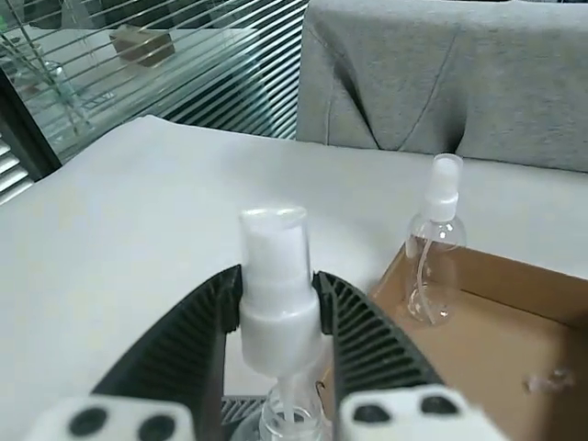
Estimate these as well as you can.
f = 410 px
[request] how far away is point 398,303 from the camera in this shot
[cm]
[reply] 32.5 centimetres
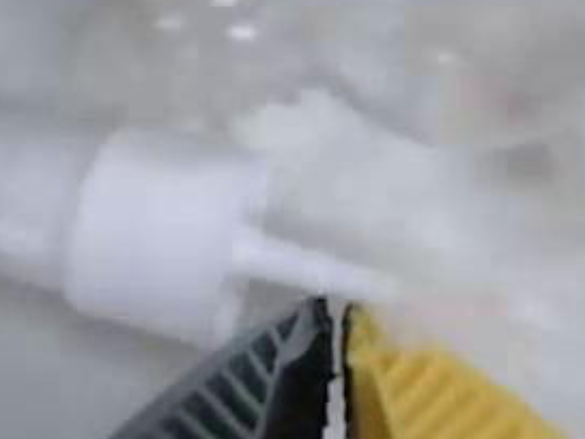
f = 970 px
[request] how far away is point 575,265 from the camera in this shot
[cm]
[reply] 12.5 centimetres
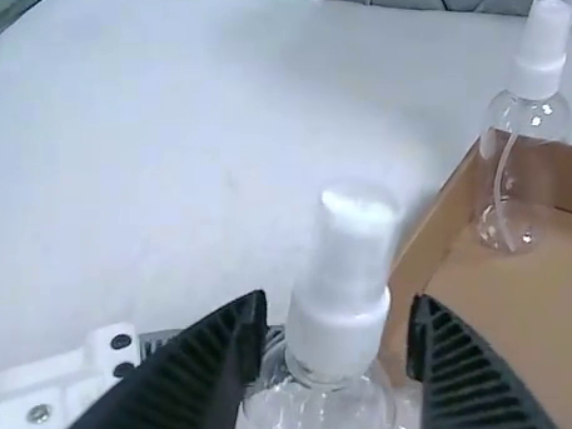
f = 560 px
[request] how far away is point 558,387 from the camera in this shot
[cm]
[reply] 26.6 centimetres
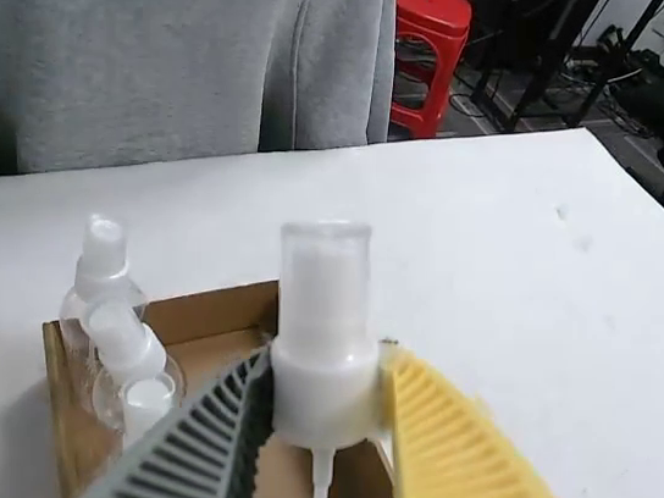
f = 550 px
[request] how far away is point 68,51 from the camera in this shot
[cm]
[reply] 36.1 centimetres
